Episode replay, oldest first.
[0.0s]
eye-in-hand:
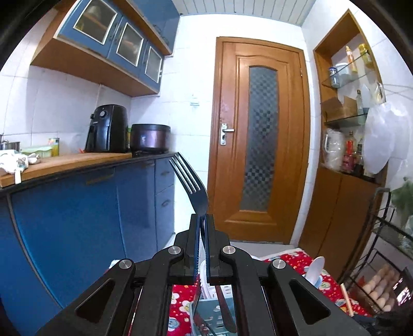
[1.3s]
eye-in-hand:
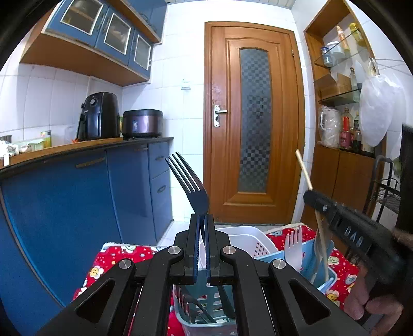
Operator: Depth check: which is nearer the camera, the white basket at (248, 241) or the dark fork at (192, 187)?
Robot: The dark fork
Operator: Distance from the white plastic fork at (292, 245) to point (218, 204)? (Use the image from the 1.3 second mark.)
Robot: 127.7 centimeters
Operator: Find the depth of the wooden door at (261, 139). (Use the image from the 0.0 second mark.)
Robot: 123.5 centimeters
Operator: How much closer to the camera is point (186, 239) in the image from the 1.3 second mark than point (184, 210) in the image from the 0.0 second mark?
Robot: 135.3 centimeters
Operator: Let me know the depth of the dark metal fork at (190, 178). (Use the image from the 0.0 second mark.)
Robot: 12.6 centimeters
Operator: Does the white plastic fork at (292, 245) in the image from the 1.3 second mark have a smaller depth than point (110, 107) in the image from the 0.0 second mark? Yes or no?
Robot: Yes
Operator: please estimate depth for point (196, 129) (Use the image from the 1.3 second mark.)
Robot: 127.2 centimeters
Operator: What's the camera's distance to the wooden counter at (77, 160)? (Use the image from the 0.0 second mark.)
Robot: 38.8 centimeters
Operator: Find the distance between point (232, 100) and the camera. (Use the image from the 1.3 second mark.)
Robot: 116.9 centimeters
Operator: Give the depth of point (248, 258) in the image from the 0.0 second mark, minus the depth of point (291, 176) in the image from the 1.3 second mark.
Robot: -117.5 centimeters
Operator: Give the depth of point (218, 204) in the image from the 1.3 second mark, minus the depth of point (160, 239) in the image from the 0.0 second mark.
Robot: 24.5 centimeters
